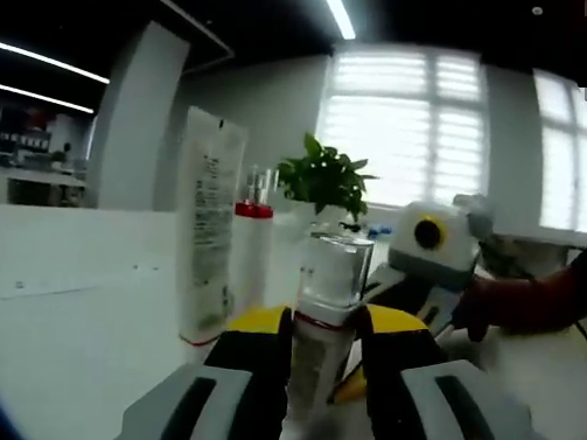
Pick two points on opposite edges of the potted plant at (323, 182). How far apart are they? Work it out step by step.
Physical size ≈ 34.3 cm
Opposite edges: (281, 163), (363, 201)
Apparent size = sqrt((363 - 281)^2 + (201 - 163)^2) = 90 px
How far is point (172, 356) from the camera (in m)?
0.142
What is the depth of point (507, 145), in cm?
187.2
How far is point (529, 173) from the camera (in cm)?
177.0
